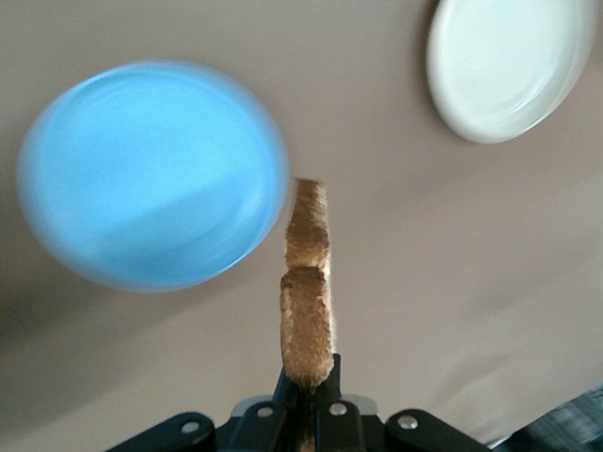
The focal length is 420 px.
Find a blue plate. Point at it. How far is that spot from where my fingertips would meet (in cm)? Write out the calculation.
Where the fingertips would meet: pixel (313, 378), depth ≈ 16.4 cm
Blue plate: pixel (154, 168), depth ≈ 36.5 cm
Forward = object depth - fingertip depth = 36.5 - 16.4 = 20.1 cm
Right of the fingertips ≈ -15.1 cm
Down from the fingertips ≈ -10.7 cm
Distance = sqrt(forward^2 + right^2 + down^2) = sqrt(20.1^2 + (-15.1)^2 + (-10.7)^2) = 27.3 cm
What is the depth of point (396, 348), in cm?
57.5
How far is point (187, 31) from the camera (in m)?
0.344
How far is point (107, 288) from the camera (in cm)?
39.8
